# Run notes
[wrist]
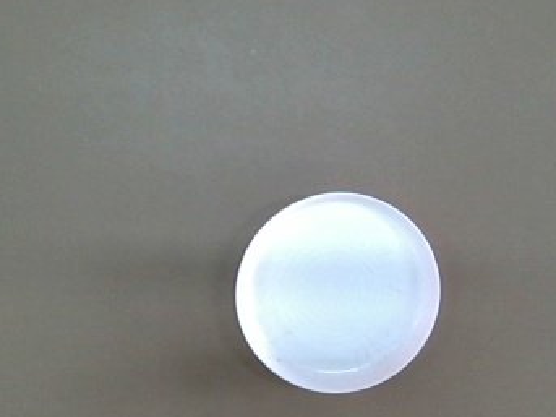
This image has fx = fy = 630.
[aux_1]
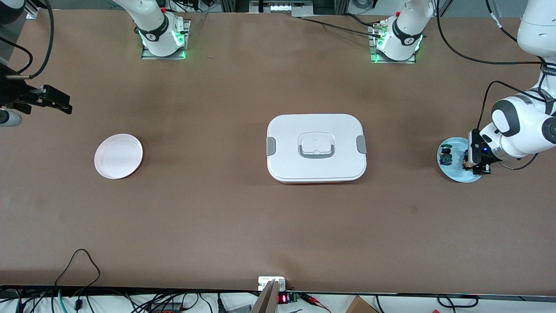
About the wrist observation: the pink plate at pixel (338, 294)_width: 0.187 m
